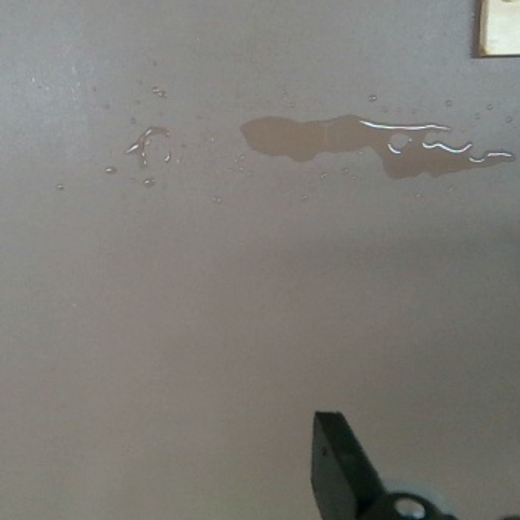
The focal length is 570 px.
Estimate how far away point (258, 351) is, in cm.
64.7
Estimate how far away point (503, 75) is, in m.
0.581
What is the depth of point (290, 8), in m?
0.573
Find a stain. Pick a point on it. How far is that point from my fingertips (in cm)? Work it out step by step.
Where the fingertips would meet: pixel (145, 443), depth ~ 16.4 cm
Stain: pixel (410, 150), depth ~ 59.9 cm
Ahead = object depth - fingertip depth = 59.9 - 16.4 = 43.5 cm
Right of the fingertips ~ 25.1 cm
Down from the fingertips ~ -14.2 cm
Total distance = sqrt(ahead**2 + right**2 + down**2) = sqrt(43.5**2 + 25.1**2 + (-14.2)**2) = 52.2 cm
